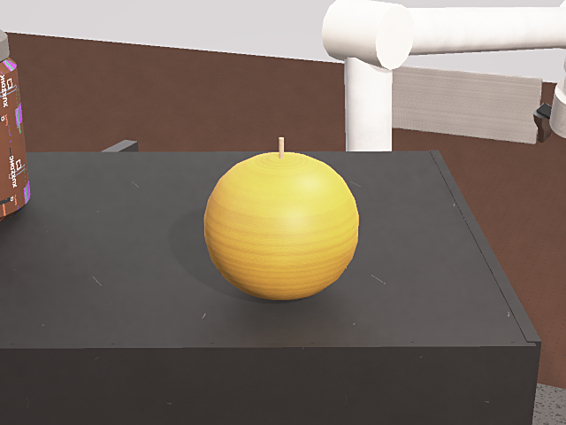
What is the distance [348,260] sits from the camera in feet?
1.511

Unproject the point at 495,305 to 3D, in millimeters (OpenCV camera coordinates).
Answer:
(107, 47, 470)

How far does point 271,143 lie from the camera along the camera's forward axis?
4.007 metres

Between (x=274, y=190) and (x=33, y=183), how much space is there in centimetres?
26.2

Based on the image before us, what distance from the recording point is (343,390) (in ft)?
1.442

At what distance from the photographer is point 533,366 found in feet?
1.430

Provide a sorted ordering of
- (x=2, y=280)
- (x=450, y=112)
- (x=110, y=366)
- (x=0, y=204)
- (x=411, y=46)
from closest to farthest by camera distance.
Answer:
1. (x=110, y=366)
2. (x=2, y=280)
3. (x=0, y=204)
4. (x=411, y=46)
5. (x=450, y=112)

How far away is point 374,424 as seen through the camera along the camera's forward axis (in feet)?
1.466

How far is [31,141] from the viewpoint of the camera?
4042 millimetres

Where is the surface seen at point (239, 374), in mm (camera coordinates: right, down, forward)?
(-21, 76, 436)

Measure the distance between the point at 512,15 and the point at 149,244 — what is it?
2.148ft

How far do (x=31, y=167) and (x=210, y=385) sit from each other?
29.8 centimetres

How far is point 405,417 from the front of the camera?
44.6 centimetres

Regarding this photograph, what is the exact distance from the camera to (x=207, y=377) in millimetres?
436

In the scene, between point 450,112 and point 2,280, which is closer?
point 2,280

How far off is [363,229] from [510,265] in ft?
7.815

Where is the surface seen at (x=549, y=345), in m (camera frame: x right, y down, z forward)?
(0.685, 0.342, 2.391)

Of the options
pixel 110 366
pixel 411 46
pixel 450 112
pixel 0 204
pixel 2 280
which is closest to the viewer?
pixel 110 366

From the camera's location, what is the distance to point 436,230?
56.1cm

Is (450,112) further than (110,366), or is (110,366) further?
(450,112)

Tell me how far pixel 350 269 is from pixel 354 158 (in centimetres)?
19.6

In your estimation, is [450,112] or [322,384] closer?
[322,384]

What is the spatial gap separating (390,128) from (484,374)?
0.563m
